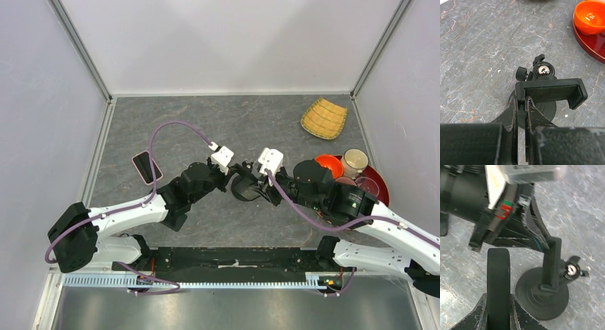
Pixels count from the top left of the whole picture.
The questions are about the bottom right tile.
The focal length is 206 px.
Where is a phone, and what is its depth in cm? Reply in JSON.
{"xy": [498, 311], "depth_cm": 10.3}
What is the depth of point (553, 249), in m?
0.260
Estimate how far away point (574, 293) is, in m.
0.439
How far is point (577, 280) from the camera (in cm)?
44.8
